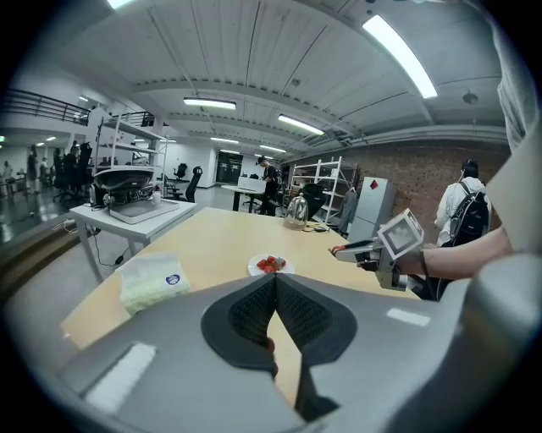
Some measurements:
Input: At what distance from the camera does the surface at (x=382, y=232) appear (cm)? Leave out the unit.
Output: 19.8
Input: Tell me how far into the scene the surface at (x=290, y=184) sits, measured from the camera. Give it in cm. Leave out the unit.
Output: 522.5
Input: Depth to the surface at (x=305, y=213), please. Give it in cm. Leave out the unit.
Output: 79.4
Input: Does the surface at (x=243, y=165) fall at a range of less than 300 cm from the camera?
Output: no
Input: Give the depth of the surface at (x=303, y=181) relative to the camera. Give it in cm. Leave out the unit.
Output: 487.2
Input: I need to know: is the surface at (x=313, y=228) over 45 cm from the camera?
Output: yes
